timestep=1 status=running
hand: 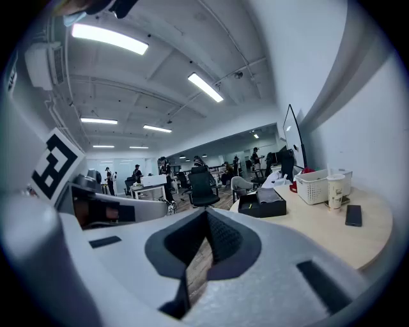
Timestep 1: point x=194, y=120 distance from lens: 4.6 m
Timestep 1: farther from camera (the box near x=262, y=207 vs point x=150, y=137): point x=150, y=137
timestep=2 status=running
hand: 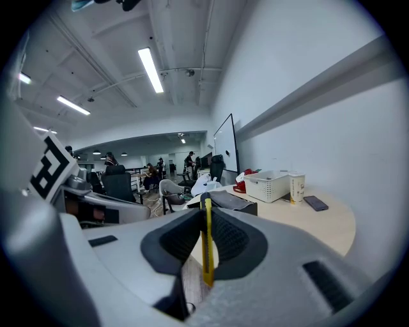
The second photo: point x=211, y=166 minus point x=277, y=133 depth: 1.3 m
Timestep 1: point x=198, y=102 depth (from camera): 3.3 m
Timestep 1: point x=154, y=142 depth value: 5.8 m
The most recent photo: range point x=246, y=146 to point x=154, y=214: 2.2 m
